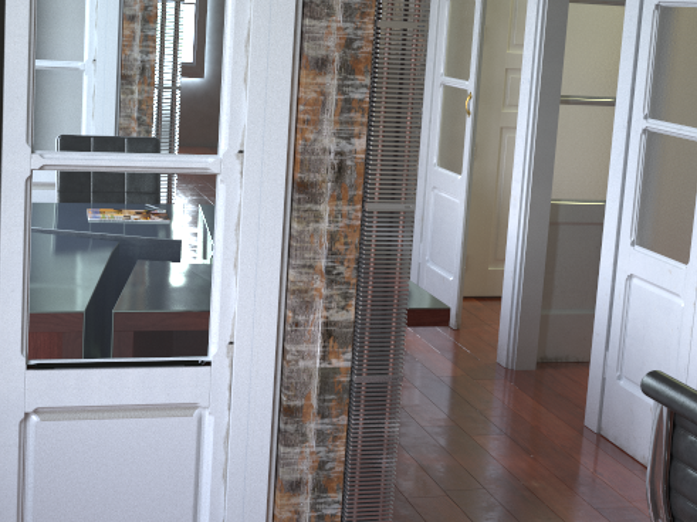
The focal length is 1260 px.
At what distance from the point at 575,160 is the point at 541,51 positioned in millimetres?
542

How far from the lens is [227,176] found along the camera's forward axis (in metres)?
2.70

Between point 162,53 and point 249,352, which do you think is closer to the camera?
point 162,53

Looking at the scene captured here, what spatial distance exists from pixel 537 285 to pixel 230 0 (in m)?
3.06

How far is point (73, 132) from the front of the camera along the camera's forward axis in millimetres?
2598

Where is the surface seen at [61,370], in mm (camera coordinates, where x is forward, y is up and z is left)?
(2685, -235, 614)

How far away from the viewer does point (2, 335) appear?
2.63m

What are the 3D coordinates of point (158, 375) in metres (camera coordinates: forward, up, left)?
(2.75, -0.25, 0.42)

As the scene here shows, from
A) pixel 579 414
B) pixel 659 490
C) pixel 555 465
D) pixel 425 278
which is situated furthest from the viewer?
pixel 425 278

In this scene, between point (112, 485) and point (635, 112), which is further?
point (635, 112)

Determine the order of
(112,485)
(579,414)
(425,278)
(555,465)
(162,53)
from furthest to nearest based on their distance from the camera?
1. (425,278)
2. (579,414)
3. (555,465)
4. (112,485)
5. (162,53)

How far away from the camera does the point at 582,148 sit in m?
5.47

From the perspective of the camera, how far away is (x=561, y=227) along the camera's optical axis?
18.1ft

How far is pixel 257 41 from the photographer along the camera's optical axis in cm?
264

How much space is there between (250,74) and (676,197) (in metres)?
2.07

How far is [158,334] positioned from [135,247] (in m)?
0.20

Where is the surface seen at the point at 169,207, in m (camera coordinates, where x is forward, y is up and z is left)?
(2.69, 0.11, 0.39)

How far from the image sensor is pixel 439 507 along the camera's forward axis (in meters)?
3.94

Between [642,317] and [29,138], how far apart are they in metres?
2.57

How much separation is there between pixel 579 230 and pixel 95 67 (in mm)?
3357

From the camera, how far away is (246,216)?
272cm

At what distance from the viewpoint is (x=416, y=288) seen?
12.9ft

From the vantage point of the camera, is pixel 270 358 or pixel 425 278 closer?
pixel 270 358
